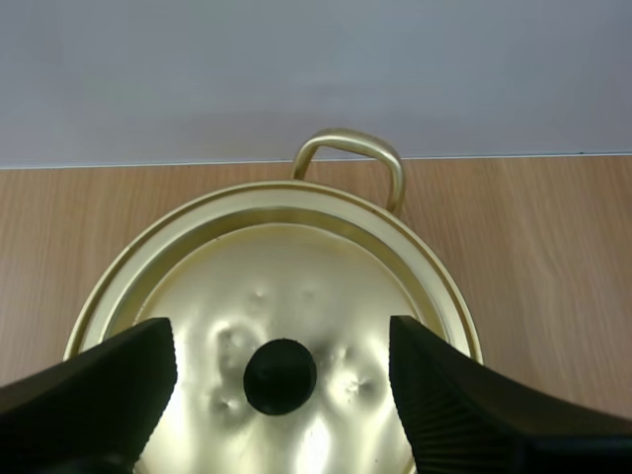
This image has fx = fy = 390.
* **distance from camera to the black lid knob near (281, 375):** 14.6 cm.
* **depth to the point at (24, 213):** 25.2 cm.
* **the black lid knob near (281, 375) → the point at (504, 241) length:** 17.9 cm.
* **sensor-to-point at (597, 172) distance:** 26.7 cm.
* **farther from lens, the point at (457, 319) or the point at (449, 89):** The point at (449, 89).
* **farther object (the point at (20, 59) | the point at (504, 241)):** The point at (504, 241).
